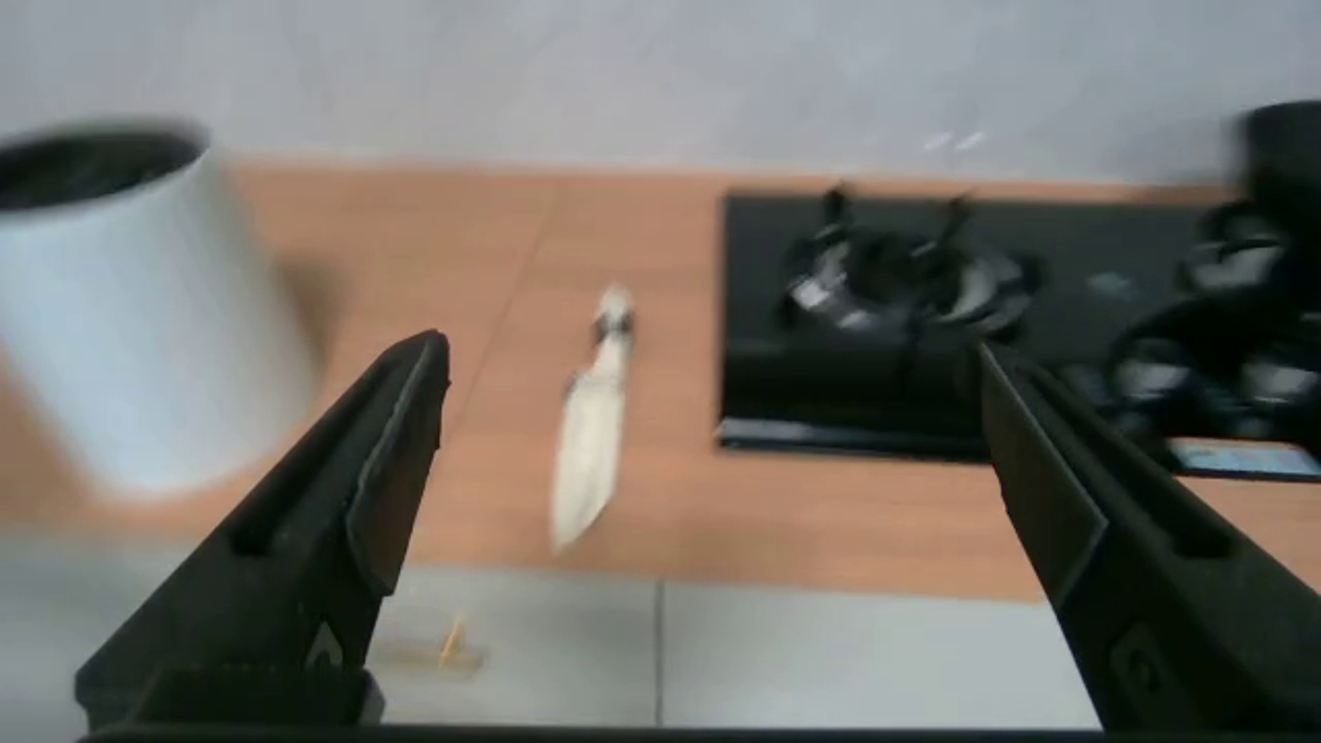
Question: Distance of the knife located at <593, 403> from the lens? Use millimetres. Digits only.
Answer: 462

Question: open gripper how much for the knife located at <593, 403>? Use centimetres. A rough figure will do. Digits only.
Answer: 4

